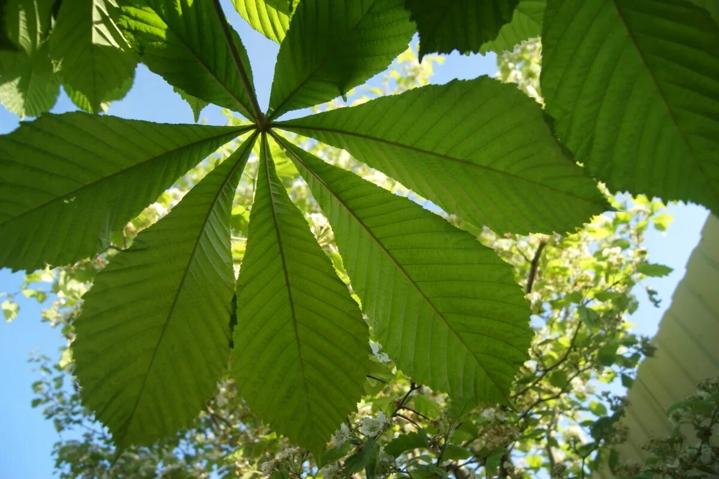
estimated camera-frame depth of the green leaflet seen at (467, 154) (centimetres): 34.4
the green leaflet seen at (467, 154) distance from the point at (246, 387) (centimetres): 17.7
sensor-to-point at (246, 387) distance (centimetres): 37.1
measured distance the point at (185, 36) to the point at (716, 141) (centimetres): 26.8
